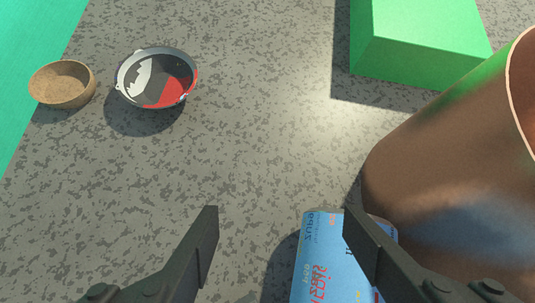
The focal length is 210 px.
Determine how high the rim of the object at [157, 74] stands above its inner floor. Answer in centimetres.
about 2.1 cm

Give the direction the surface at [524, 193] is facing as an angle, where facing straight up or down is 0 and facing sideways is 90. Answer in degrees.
about 90°

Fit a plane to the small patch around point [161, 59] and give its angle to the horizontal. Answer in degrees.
about 49°

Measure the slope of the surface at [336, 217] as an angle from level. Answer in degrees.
about 34°

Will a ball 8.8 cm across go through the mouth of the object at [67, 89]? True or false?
false

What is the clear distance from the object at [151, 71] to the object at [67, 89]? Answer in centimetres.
about 3.0 cm

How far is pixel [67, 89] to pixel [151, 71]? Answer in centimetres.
about 9.1 cm

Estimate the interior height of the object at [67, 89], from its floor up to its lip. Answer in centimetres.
about 1.4 cm

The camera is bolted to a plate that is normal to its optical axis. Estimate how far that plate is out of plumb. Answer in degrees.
about 67°

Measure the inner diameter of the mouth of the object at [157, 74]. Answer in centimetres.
about 7.9 cm

